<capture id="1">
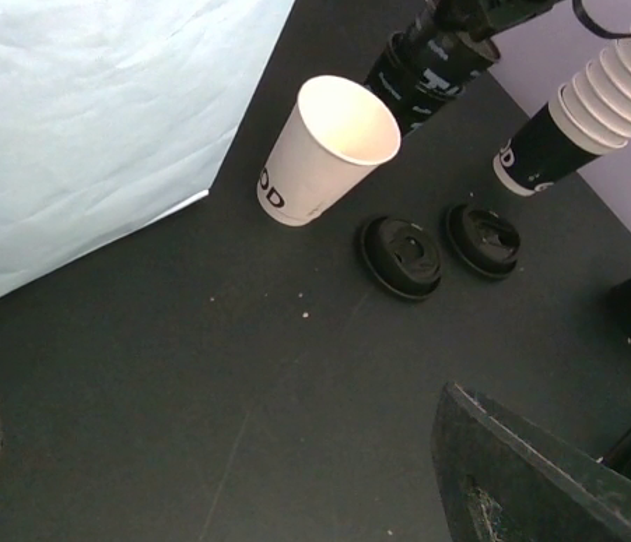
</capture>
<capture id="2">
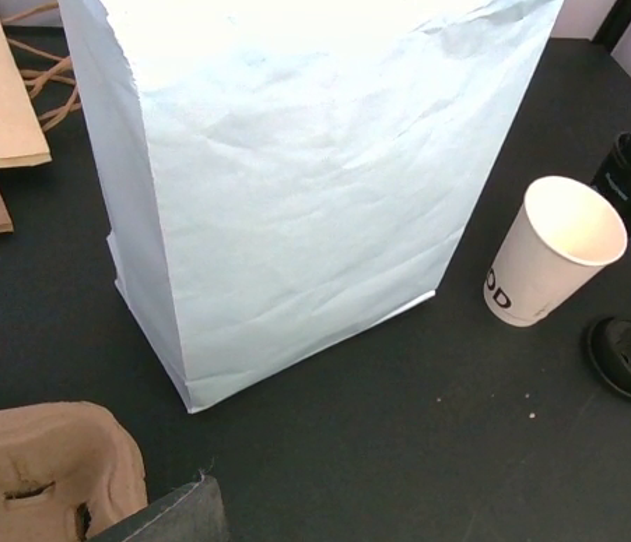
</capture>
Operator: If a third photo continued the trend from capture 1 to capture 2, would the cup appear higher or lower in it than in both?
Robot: Lower
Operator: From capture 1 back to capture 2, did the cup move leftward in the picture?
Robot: No
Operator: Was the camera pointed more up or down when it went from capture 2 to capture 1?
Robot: Down
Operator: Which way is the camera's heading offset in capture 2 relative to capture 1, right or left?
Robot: Left
